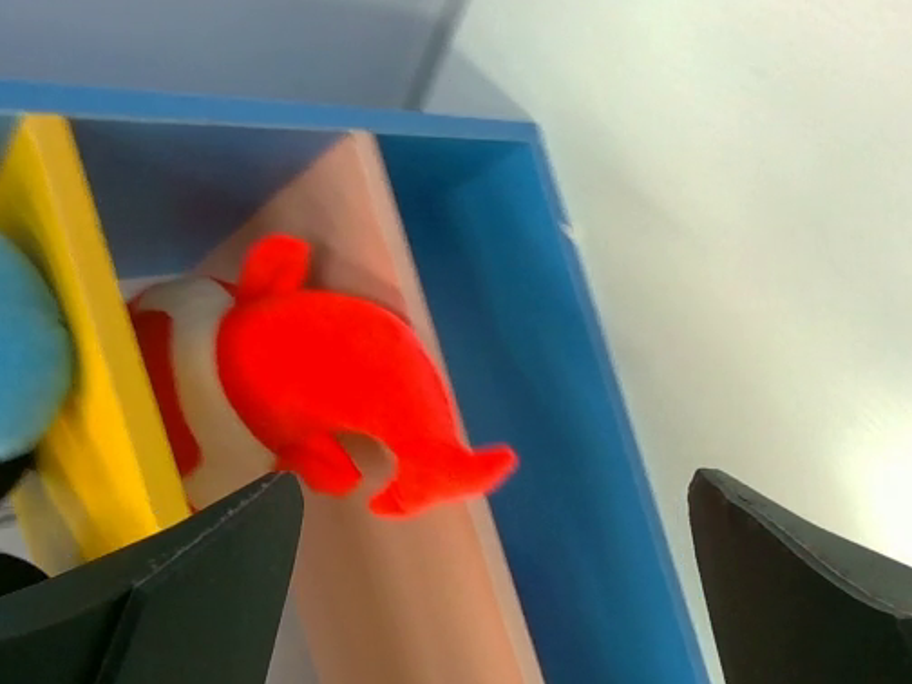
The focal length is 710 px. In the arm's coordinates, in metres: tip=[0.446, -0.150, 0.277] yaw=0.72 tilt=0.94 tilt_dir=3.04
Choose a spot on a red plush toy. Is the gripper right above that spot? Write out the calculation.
Red plush toy: pixel (266, 366)
Where the gripper would land: (870, 345)
Gap right in the picture ≈ -0.179 m
Gap up in the picture ≈ -0.004 m
Picture right, in the arm's axes = (cos(yaw), sin(yaw)) = (cos(0.72), sin(0.72)) = (0.752, 0.659)
Picture up, in the arm's axes = (-sin(yaw), cos(yaw)) = (-0.659, 0.752)
Move = gap right × picture right + gap up × picture up = -0.179 × (0.752, 0.659) + (-0.004) × (-0.659, 0.752) = (-0.132, -0.121) m
Target = tip + move = (0.446, -0.150) + (-0.132, -0.121) = (0.314, -0.271) m
Length of the move = √((-0.132)² + (-0.121)²) = 0.179 m
Lined up (within 0.02 m)? 0.179 ≥ 0.02, so no
